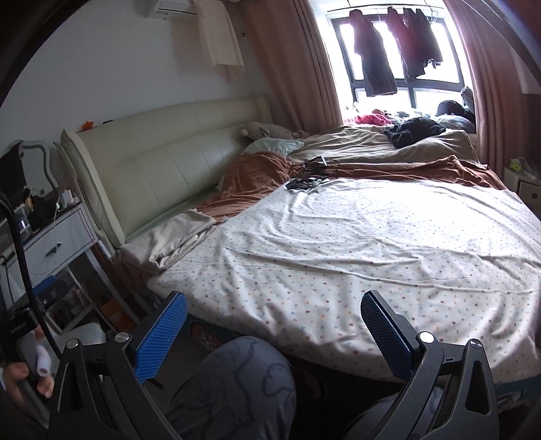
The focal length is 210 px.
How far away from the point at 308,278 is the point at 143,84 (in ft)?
4.919

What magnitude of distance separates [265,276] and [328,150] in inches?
47.98

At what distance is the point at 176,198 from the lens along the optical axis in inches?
43.60

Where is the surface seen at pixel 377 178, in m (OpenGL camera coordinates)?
(0.503, 0.268, -0.906)

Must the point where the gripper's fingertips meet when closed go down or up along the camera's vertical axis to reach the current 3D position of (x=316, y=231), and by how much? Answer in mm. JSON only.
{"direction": "up", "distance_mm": 45}

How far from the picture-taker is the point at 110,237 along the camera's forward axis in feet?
2.473

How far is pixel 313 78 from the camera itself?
1424 millimetres

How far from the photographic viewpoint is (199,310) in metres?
0.406

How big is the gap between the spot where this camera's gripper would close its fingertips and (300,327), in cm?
21.6

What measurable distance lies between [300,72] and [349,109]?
565 mm

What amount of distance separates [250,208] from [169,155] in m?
0.640

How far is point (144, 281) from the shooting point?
0.600 m

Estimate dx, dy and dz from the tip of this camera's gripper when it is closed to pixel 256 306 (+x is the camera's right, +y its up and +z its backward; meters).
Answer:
(-0.033, -0.096, -0.243)

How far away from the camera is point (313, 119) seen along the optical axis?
5.528 feet

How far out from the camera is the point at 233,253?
1.839 ft

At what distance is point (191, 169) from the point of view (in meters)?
1.171

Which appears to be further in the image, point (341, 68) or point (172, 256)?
point (341, 68)

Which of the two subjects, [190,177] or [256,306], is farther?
[190,177]

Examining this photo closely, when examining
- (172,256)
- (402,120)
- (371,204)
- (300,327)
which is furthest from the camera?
(402,120)

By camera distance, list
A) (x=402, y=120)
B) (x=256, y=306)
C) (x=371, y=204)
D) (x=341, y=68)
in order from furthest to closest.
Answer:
(x=341, y=68) → (x=402, y=120) → (x=371, y=204) → (x=256, y=306)

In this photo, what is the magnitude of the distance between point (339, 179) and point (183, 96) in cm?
126.5

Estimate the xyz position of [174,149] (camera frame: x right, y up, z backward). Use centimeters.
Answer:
(-59.2, 51.1, -109.3)

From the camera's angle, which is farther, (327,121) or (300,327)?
(327,121)

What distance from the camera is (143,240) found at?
0.674 m

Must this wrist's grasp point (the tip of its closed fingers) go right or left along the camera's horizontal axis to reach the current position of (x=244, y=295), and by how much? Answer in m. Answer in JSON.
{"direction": "left", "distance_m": 0.059}

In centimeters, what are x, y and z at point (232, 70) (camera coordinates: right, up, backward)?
(-37.3, 150.7, -147.5)

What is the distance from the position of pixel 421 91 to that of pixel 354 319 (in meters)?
2.796
